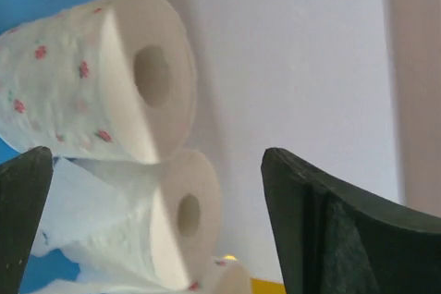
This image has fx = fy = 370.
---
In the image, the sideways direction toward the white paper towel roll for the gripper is left.
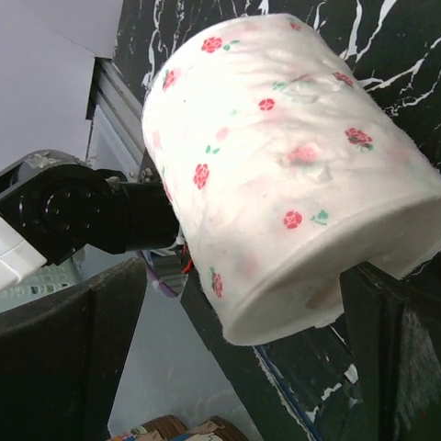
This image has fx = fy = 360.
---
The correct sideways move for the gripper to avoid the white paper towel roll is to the left.
